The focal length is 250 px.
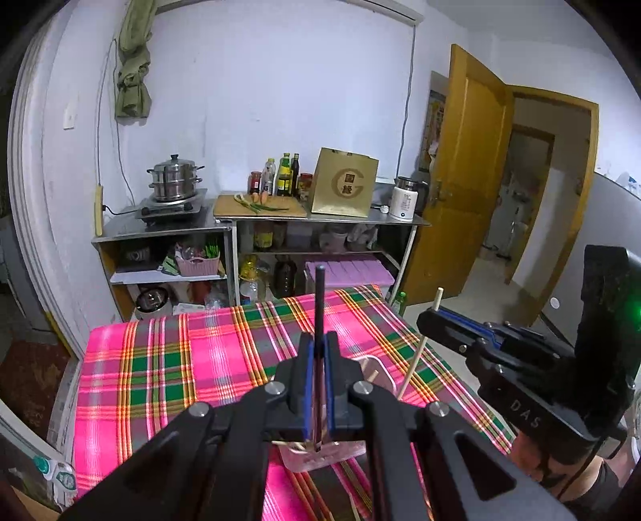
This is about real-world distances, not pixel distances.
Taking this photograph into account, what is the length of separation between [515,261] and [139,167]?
3.869 meters

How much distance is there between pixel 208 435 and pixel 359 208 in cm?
123.3

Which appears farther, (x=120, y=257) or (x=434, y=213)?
(x=434, y=213)

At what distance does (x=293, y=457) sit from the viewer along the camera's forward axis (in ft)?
0.804

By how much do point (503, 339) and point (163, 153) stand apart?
1620 millimetres

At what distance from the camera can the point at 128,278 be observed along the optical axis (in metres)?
1.015

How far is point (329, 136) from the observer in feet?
4.470

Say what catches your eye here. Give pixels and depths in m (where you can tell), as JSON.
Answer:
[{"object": "black chopstick", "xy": [319, 304]}, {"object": "table", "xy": [160, 368], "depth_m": 0.381}, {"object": "light wooden chopstick", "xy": [416, 352]}, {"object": "pink utensil holder", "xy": [320, 457], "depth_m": 0.266}]

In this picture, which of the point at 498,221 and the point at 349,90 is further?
the point at 498,221

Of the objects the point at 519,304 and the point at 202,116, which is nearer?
the point at 202,116

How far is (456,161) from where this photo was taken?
4.133 ft

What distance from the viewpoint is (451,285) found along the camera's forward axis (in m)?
1.937

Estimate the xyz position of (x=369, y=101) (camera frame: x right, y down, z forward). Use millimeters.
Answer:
(337, -1122, 1282)

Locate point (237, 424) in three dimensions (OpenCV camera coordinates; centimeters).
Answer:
(-2.4, 4.6, 6.3)

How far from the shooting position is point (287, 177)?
1.388 metres

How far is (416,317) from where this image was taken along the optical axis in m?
1.717

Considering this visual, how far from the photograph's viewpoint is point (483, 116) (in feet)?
3.653

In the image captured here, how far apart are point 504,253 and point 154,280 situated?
4.534 metres
